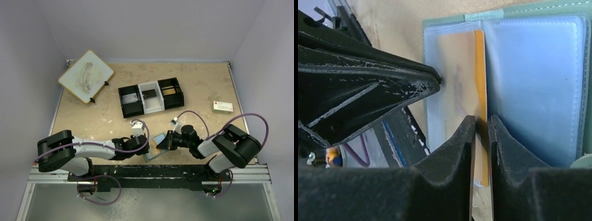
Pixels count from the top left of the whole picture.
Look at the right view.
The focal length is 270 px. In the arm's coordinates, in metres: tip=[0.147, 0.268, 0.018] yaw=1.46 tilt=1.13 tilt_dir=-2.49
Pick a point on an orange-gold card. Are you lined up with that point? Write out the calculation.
Orange-gold card: pixel (480, 60)
Spot straight below the gripper: (482, 119)
Error right in the image ~ -0.001 m
Error up in the image ~ 0.033 m
Image right, in the arm's axes = (cos(yaw), sin(yaw)) = (cos(1.46), sin(1.46)) = (0.111, 0.994)
Image up, in the arm's axes = (-sin(yaw), cos(yaw)) = (-0.994, 0.111)
Move = error right * image right + error up * image up = -0.001 * (0.111, 0.994) + 0.033 * (-0.994, 0.111) = (-0.033, 0.003) m
New position = tip + move = (0.147, 0.268) + (-0.033, 0.003) = (0.114, 0.271) m
Length of the move = sqrt((-0.033)**2 + 0.003**2) = 0.033 m
Lined up (within 0.02 m)? 0.033 >= 0.02, so no
